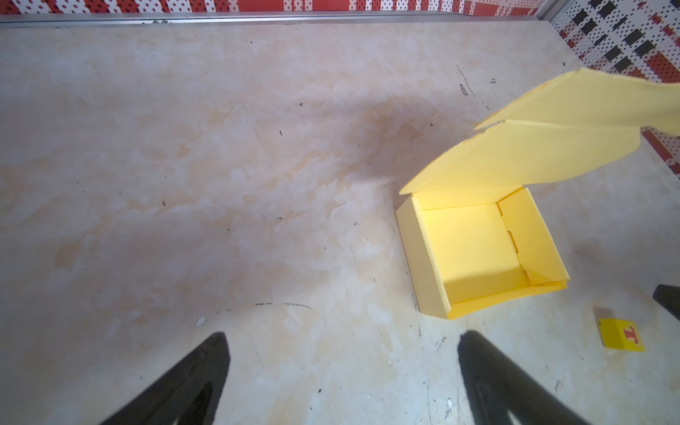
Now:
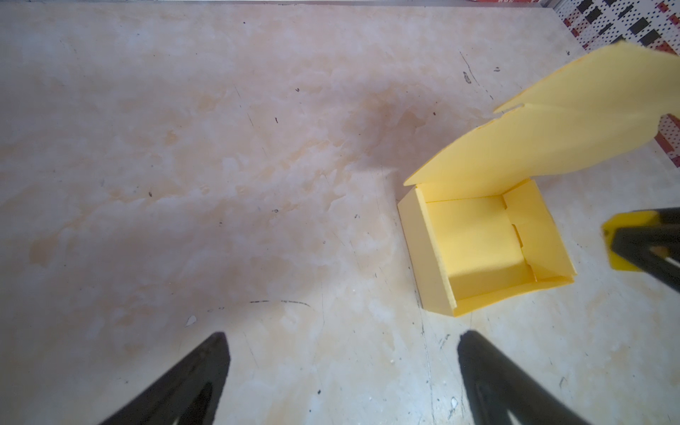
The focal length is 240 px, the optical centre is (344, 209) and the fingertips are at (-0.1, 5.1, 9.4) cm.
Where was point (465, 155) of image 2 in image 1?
[456, 166]
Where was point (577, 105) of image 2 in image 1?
[557, 120]
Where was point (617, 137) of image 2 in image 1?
[602, 148]
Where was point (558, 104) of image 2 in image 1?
[539, 120]
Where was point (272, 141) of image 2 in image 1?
[277, 153]
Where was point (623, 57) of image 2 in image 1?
[590, 82]
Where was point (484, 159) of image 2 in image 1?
[475, 170]
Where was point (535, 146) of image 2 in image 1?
[522, 158]
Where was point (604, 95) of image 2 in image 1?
[580, 113]
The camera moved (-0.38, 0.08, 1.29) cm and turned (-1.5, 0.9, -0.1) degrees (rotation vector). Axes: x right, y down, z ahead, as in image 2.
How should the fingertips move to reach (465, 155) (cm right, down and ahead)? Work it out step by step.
In image 1: (456, 166)
Lens distortion: small
Corrected for the turn = (456, 166) rotated by (1.5, -0.9, 0.1) degrees = (452, 160)
Disparity in x = 452 - 465 = -13 px
Pixels from centre = 452 - 344 = 108 px
Depth = (focal length * move right - pixels from centre * move ahead) / disparity = (240 * (-0.38) - 108 * 1.29) / (-13) = (-91.2 - 139.32) / (-13) = -230.52 / (-13) = 17.7 cm
Right of the camera ≈ 8.9 cm
Down from the camera ≈ -3.7 cm
Offset = (right, down, depth) - fingertips = (8.9, -3.7, 17.7) - (-0.1, 5.1, 9.4) = (9.0, -8.8, 8.3) cm
Between the fingers? no
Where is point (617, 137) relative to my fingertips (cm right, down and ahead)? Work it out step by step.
In image 1: (602, 148)
Lens distortion: small
Corrected for the turn = (602, 148) rotated by (1.5, -0.9, 0.1) degrees = (596, 143)
Disparity in x = 596 - 617 = -21 px
Pixels from centre = 596 - 344 = 252 px
Depth = (focal length * move right - pixels from centre * move ahead) / disparity = (240 * (-0.38) - 252 * 1.29) / (-21) = (-91.2 - 325.08) / (-21) = -416.28 / (-21) = 19.8 cm
Right of the camera ≈ 22.6 cm
Down from the camera ≈ -5.6 cm
Offset = (right, down, depth) - fingertips = (22.6, -5.6, 19.8) - (-0.1, 5.1, 9.4) = (22.7, -10.7, 10.4) cm
Between the fingers? no
